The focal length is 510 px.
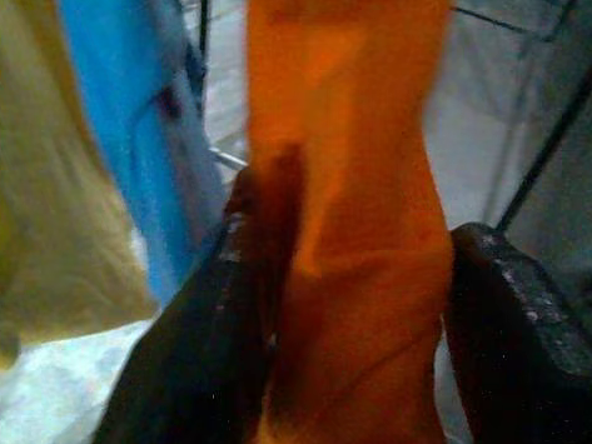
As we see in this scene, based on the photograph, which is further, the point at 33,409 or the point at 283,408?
the point at 33,409

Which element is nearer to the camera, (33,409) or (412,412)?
(412,412)

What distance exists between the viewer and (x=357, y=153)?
0.239ft

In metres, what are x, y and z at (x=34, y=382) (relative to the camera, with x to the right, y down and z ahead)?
(-0.377, 0.231, 0.743)

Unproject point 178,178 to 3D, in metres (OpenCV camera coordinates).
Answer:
(-0.026, -0.010, 0.112)

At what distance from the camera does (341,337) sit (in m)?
0.07

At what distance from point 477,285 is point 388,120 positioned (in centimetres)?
2.8

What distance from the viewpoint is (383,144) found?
7.3cm

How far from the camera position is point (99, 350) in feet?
2.50

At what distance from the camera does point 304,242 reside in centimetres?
7.5

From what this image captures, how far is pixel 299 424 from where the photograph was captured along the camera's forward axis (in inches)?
3.03

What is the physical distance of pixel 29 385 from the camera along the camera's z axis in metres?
0.74

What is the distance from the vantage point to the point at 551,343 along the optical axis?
0.192 ft

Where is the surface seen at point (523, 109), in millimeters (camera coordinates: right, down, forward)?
(439, -218, 941)

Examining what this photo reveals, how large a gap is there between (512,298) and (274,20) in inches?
2.30

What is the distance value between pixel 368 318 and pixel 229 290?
0.02 metres

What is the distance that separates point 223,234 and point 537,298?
49 mm

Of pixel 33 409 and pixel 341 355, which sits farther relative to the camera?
pixel 33 409

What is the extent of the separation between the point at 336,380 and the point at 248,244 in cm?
2.5

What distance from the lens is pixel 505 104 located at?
0.95m

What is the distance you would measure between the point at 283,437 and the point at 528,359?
39 mm
